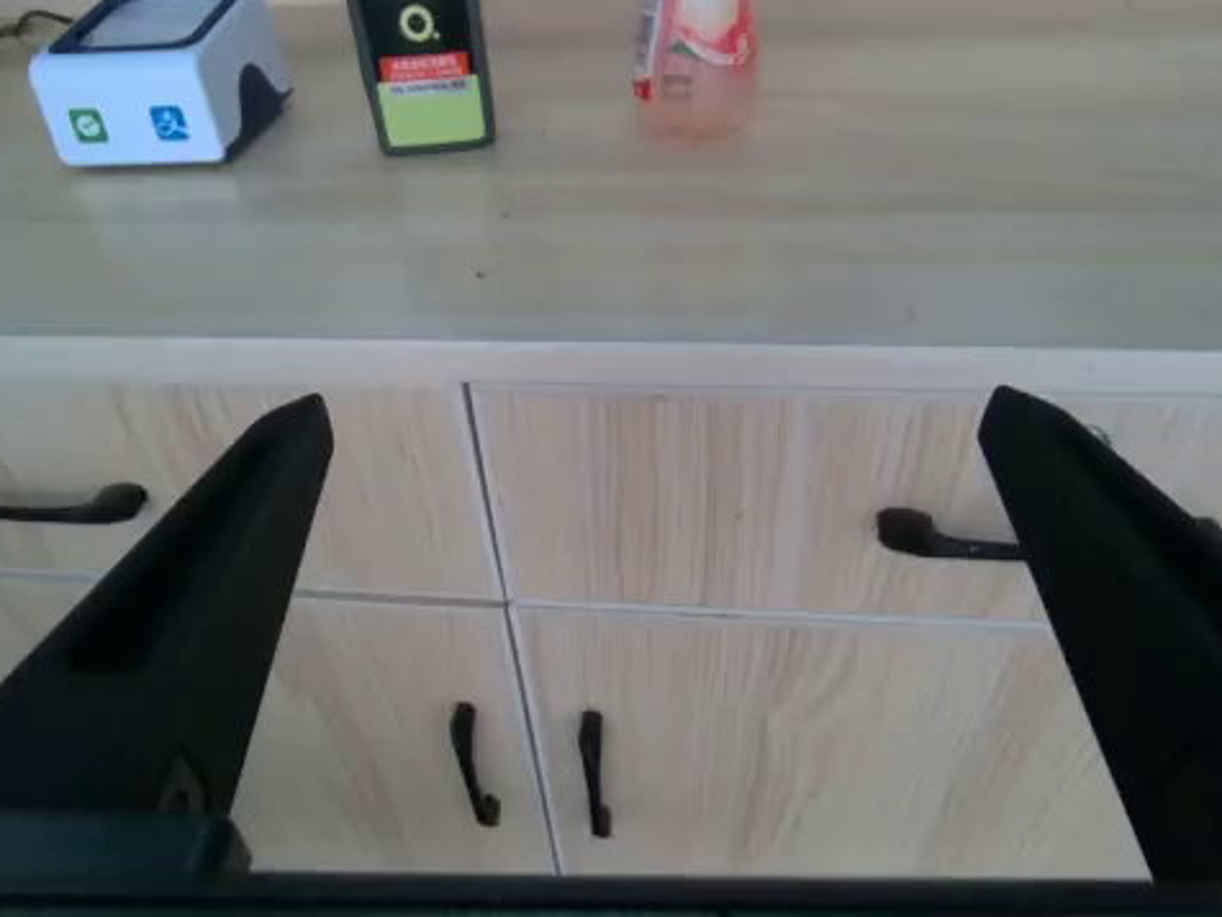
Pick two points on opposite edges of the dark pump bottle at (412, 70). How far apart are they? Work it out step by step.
Actual size ~ 6.2 cm
Opposite edges: (363, 77), (485, 60)
Size in pixels = sqrt((485 - 363)**2 + (77 - 60)**2) = 123 px
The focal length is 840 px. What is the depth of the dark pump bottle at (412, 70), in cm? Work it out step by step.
Depth = focal length * actual size / size in pixels = 840 * 6.2 / 123 = 42.3 cm
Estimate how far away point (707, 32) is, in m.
0.405
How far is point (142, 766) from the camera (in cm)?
6.9
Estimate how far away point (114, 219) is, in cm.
41.6
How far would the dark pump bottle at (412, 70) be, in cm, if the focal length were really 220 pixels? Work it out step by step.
Depth = focal length * actual size / size in pixels = 220 * 6.2 / 123 = 11.1 cm
